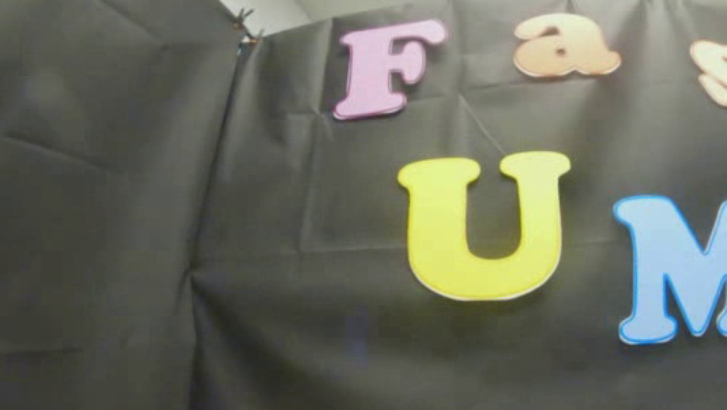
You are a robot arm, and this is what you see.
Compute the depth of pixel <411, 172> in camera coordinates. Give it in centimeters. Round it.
I'd say 96 cm.

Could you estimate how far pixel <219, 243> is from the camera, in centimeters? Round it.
103 cm or so.

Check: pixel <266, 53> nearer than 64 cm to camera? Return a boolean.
False

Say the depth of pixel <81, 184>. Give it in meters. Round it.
Somewhere near 0.78 m.

